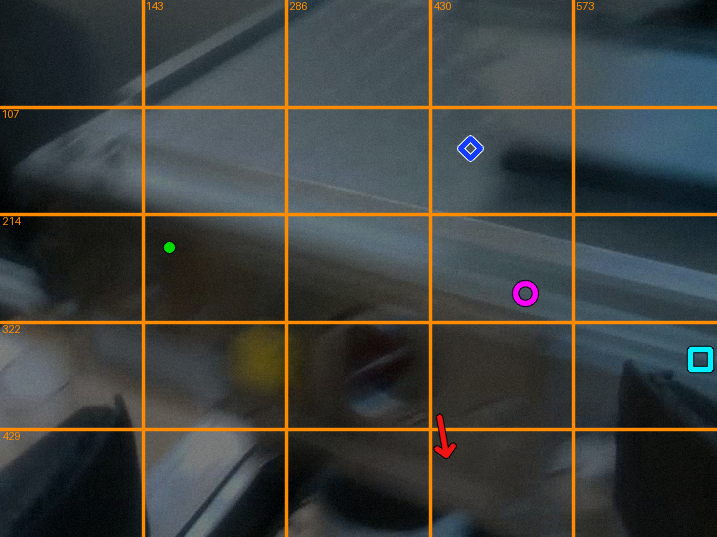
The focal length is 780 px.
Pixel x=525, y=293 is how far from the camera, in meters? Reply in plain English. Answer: The depth is 0.215 meters.
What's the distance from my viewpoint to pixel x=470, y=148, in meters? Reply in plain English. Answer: The camera is 0.279 meters from pixel x=470, y=148.
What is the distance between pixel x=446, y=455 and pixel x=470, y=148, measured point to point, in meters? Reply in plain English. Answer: Approximately 0.108 meters.
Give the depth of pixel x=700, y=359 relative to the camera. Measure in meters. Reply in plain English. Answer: I'd say 0.196 meters.
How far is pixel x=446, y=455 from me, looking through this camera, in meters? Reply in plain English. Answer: Roughly 0.263 meters from the viewpoint.
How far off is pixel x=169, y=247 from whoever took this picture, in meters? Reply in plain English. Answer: 0.272 meters.
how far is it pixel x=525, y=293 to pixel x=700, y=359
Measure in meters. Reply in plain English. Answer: 0.047 meters or so.
